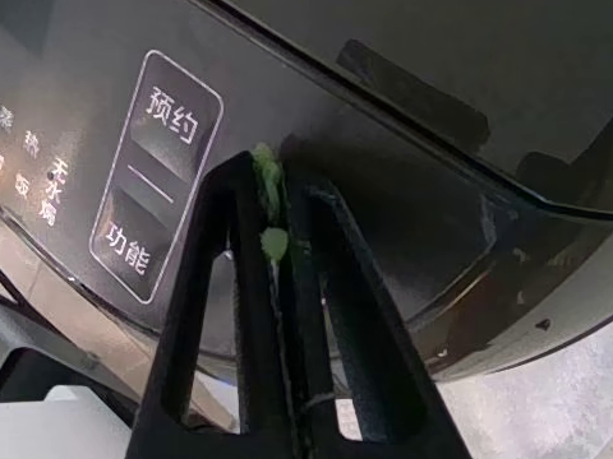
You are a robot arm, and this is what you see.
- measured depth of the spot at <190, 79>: 13 cm.
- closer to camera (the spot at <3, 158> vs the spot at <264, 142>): The spot at <264, 142>.
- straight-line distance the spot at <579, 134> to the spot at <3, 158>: 12 cm.
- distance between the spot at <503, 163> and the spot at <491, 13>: 2 cm.
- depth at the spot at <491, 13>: 11 cm.
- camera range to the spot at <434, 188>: 12 cm.
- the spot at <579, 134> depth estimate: 10 cm.
